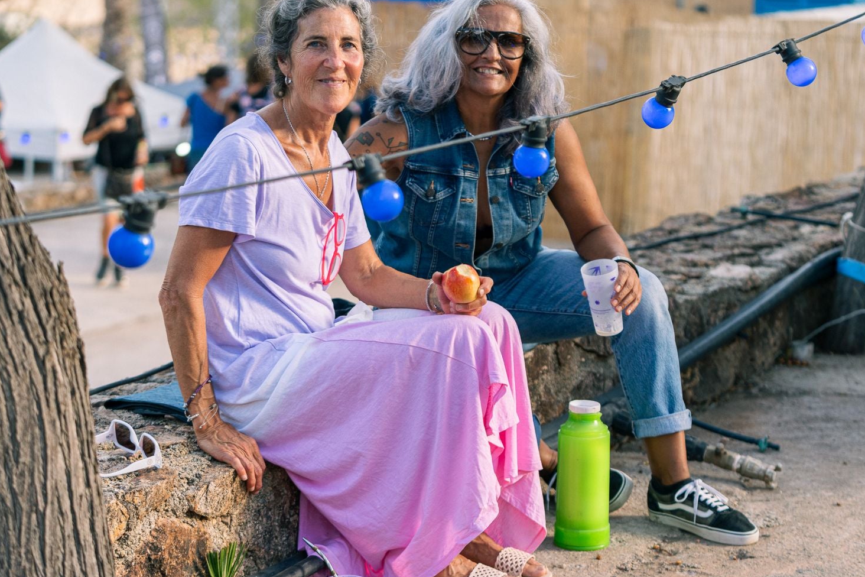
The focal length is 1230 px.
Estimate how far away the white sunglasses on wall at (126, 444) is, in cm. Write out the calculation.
Edges: (96, 442), (158, 442)
Physical span ≈ 14.3 cm
Span in the image = 158 - 96 = 62 px
Depth = focal length × physical span / span in the image = 1230 × 14.3 / 62 = 283.7 cm
